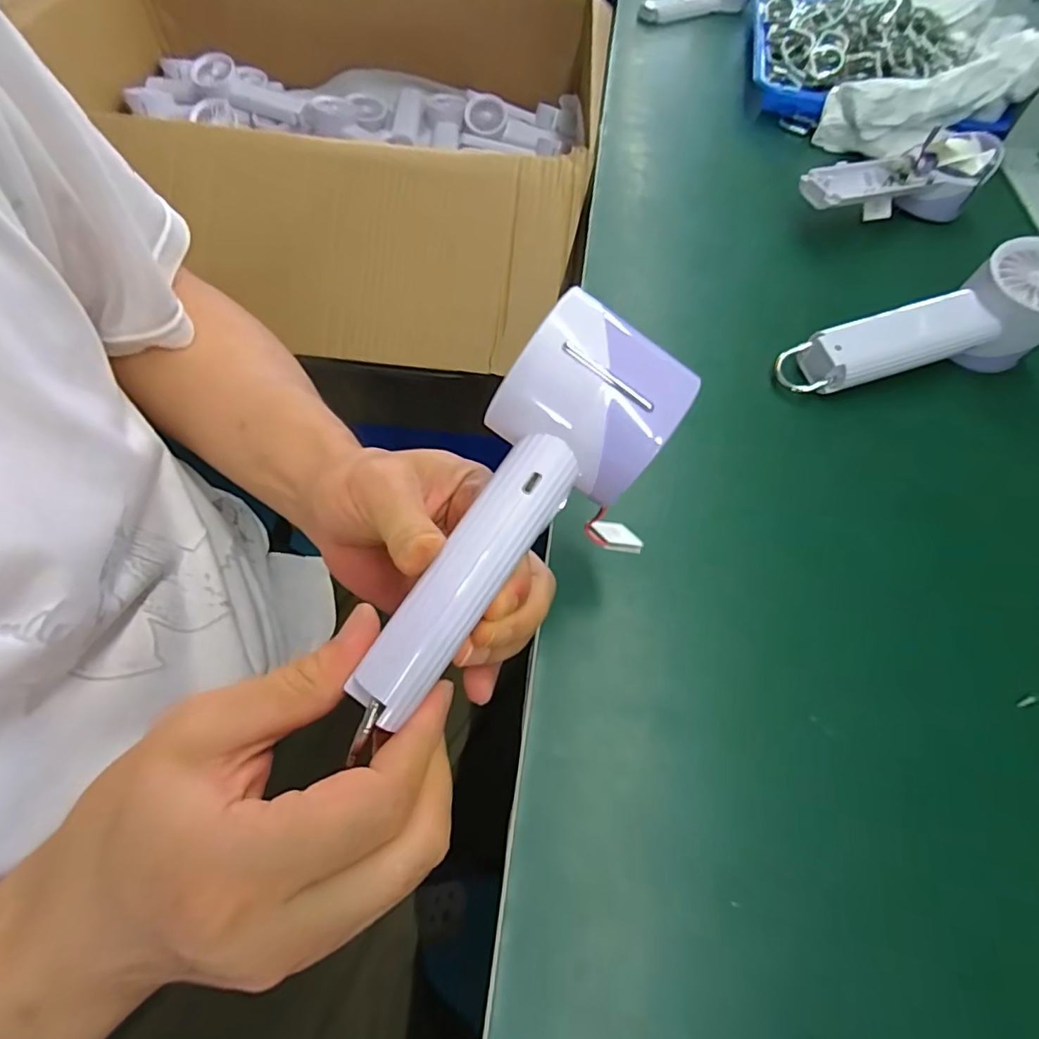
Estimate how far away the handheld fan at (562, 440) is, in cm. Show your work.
Edge pixels: (661, 347), (346, 767)
Physical size ≈ 19.2 cm
Size in the image = sqrt((661 - 346)^2 + (767 - 347)^2) = 525 px
Focal length ≈ 550 px
Distance from the camera = focal length * physical size / size in the image = 550 * 19.2 / 525 = 20.1 cm
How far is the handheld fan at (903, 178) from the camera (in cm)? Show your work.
Edge pixels: (801, 175), (992, 175)
Physical size ≈ 15.8 cm
Size in the image = 992 - 801 = 191 px
Distance from the camera = focal length * physical size / size in the image = 550 * 15.8 / 191 = 45.5 cm
